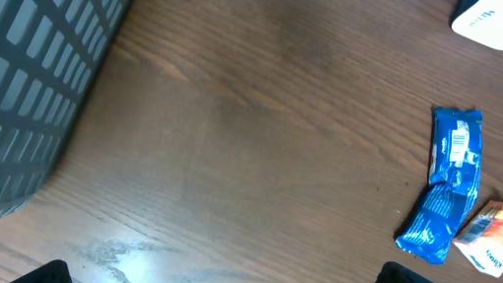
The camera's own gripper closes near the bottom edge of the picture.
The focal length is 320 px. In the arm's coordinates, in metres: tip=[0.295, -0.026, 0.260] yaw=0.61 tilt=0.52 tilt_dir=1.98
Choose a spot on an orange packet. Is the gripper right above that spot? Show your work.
Orange packet: at (496, 236)
Going straight down, the gripper lands at: (193, 207)
Error right in the image ≈ 0.345 m
Error up in the image ≈ -0.031 m
Image right, in the arm's axes = (cos(yaw), sin(yaw)) = (cos(0.61), sin(0.61)) = (0.820, 0.573)
Image up, in the arm's axes = (-sin(yaw), cos(yaw)) = (-0.573, 0.820)
Move = error right * image right + error up * image up = 0.345 * (0.820, 0.573) + (-0.031) * (-0.573, 0.820) = (0.301, 0.172) m
New position = tip + move = (0.295, -0.026) + (0.301, 0.172) = (0.596, 0.146) m
Distance to move = sqrt(0.301^2 + 0.172^2) = 0.347 m
Lined up (within 0.02 m)? 0.347 >= 0.02, so no
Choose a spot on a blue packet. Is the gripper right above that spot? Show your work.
Blue packet: at (450, 198)
Going straight down, the gripper lands at: (193, 207)
Error right in the image ≈ 0.297 m
Error up in the image ≈ 0.011 m
Image right, in the arm's axes = (cos(yaw), sin(yaw)) = (cos(0.61), sin(0.61)) = (0.820, 0.573)
Image up, in the arm's axes = (-sin(yaw), cos(yaw)) = (-0.573, 0.820)
Move = error right * image right + error up * image up = 0.297 * (0.820, 0.573) + 0.011 * (-0.573, 0.820) = (0.237, 0.179) m
New position = tip + move = (0.295, -0.026) + (0.237, 0.179) = (0.532, 0.153) m
Distance to move = sqrt(0.237^2 + 0.179^2) = 0.297 m
Lined up (within 0.02 m)? 0.297 >= 0.02, so no
